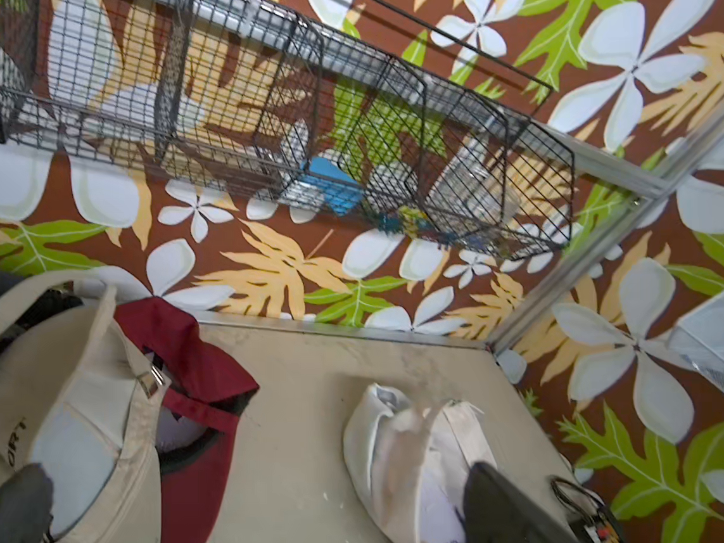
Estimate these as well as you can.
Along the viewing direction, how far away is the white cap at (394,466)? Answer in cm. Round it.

The camera is 51 cm from the white cap at (394,466).

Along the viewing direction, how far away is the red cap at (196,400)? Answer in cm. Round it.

The camera is 43 cm from the red cap at (196,400).

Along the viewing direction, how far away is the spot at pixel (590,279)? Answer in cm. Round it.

The camera is 91 cm from the spot at pixel (590,279).

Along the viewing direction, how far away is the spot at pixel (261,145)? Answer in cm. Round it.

The camera is 49 cm from the spot at pixel (261,145).

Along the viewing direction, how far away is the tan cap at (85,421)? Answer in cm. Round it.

The camera is 34 cm from the tan cap at (85,421).

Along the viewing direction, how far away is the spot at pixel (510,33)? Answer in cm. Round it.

The camera is 53 cm from the spot at pixel (510,33).

